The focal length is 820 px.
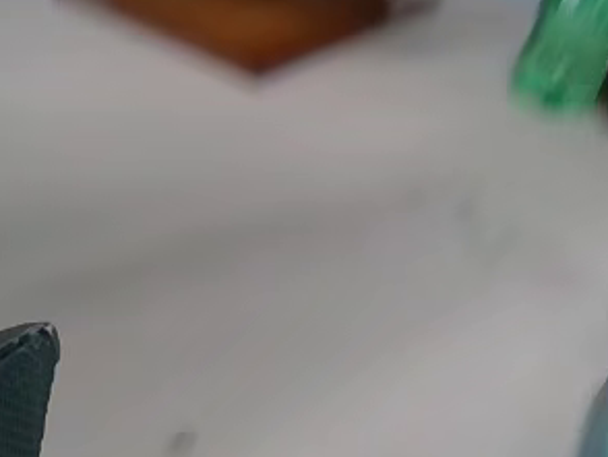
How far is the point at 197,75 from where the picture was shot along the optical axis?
473 mm

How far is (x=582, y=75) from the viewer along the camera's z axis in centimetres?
54.5

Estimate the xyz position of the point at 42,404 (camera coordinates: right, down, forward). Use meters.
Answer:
(-0.032, 0.021, 0.096)

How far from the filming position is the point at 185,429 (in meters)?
0.243

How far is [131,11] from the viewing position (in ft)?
1.703

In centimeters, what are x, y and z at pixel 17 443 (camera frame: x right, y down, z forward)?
(-3.1, 2.3, 8.6)

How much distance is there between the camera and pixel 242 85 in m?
0.476

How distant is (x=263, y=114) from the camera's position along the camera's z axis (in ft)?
1.475

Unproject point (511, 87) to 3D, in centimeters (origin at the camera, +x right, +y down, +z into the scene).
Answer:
(14.4, -9.7, 57.9)

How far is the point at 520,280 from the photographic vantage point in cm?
36.4

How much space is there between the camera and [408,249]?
36.4 centimetres

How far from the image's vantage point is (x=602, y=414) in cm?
27.6
